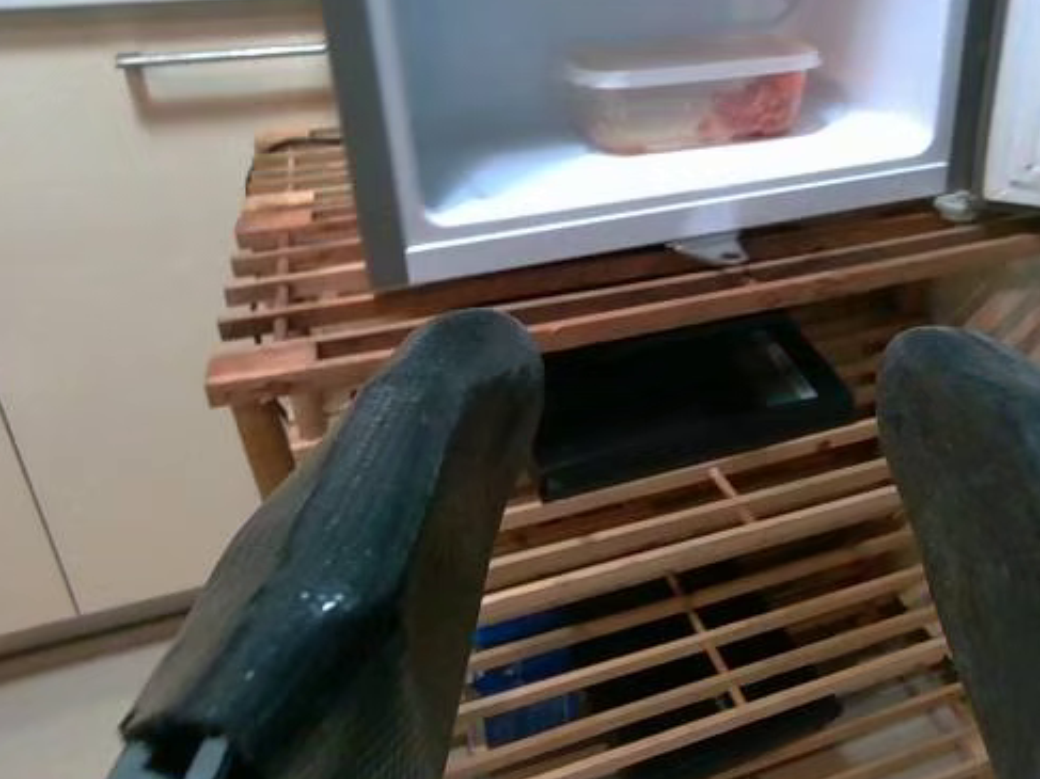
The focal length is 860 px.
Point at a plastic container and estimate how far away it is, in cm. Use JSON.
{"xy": [684, 92], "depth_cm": 58.8}
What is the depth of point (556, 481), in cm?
58.2
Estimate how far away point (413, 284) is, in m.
0.490
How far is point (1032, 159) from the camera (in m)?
0.510
